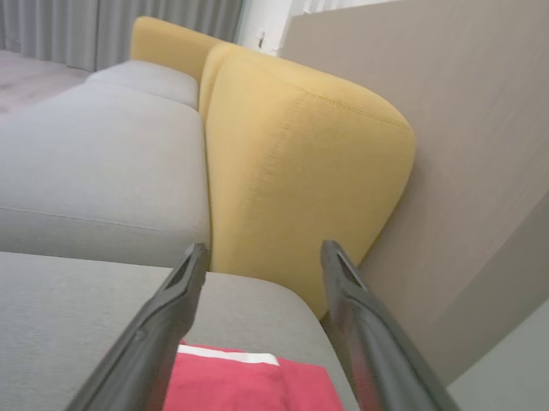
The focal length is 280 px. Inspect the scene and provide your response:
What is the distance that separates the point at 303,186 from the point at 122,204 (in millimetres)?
360

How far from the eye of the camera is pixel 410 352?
64 millimetres

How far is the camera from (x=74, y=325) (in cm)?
27.4

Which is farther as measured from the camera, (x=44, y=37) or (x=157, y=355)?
(x=44, y=37)

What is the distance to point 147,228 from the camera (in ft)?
1.786

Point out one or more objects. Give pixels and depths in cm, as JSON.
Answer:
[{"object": "yellow back cushion", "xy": [294, 170], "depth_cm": 48.4}, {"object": "beige wall panel", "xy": [465, 113], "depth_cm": 50.0}, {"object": "garment", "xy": [248, 382], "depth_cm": 26.1}]

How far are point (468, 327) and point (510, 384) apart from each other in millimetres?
162

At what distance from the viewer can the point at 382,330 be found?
70mm

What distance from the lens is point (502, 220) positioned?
0.424m

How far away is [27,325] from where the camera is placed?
0.255 metres

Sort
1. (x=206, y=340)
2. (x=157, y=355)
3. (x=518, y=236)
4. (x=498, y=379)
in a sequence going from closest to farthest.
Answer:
(x=157, y=355) < (x=206, y=340) < (x=518, y=236) < (x=498, y=379)

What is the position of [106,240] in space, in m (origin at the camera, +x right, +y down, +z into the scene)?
(-0.320, 0.065, 0.515)

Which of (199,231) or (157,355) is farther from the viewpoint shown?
(199,231)

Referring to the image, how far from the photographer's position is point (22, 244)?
46.5 centimetres

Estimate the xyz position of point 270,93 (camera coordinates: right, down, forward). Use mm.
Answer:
(-8, -213, 553)

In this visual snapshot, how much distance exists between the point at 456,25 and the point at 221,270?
25.43 inches

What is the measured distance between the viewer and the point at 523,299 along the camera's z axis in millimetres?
499

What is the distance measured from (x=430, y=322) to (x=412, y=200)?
23.0 cm
